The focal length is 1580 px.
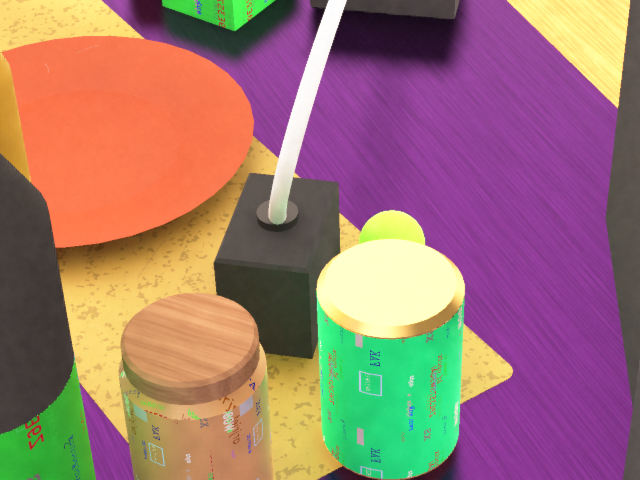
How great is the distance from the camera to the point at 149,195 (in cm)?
101.3

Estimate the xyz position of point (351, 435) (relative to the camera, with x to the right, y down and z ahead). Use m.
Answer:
(0.016, 0.101, 0.814)

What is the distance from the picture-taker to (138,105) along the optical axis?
1098 mm

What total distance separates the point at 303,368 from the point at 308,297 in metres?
0.050

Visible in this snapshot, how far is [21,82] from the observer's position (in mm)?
1113

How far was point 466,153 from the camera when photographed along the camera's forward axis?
1.052m

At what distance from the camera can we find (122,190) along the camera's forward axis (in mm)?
1023

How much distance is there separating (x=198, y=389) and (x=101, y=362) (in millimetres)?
203

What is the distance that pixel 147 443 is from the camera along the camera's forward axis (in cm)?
74.4

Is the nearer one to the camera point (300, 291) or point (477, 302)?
point (300, 291)

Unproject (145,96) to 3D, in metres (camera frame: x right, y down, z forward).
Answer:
(-0.122, -0.100, 1.104)

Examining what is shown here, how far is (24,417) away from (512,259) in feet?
1.311

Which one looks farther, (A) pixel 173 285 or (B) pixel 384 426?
(A) pixel 173 285

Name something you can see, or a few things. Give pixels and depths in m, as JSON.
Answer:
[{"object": "jar", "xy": [196, 391], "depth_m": 0.716}]

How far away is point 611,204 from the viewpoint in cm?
79.4

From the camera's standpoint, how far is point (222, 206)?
1014mm

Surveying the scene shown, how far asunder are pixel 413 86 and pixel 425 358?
1.243ft
